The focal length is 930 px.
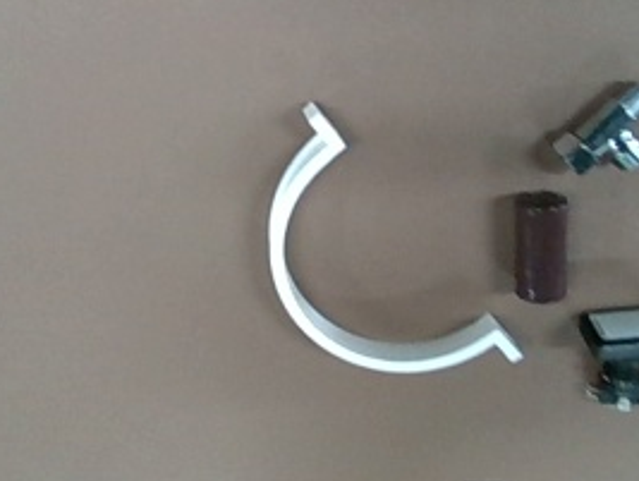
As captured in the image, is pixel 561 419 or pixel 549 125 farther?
pixel 561 419

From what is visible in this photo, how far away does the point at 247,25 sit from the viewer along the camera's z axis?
510mm

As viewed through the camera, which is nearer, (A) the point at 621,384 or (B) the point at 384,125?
(B) the point at 384,125

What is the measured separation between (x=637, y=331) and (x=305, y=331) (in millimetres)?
198

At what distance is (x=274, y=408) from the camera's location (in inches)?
23.72

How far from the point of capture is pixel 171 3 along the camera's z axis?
0.50 metres

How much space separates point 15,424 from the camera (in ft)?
1.95

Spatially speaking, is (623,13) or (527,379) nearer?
(623,13)

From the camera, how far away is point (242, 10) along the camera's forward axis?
0.51 m

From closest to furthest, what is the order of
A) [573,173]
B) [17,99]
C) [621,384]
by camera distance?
[17,99] → [573,173] → [621,384]

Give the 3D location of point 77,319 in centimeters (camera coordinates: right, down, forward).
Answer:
(-15.0, 4.9, 56.9)

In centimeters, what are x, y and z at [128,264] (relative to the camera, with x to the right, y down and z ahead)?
(-11.7, 1.4, 55.8)

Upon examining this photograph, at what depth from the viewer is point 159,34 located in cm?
50.8

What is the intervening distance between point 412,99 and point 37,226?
234 mm

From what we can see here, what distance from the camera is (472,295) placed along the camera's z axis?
58.3cm

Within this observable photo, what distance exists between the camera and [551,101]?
541mm

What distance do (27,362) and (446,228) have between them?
27.3 centimetres

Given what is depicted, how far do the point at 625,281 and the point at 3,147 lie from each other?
0.38 meters

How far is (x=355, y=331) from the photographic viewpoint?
0.59 m

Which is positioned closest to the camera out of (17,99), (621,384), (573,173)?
(17,99)

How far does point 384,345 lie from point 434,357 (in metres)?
0.03

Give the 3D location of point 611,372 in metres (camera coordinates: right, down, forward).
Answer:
(0.178, 0.080, 0.591)

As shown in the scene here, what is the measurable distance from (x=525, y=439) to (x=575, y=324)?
0.09m
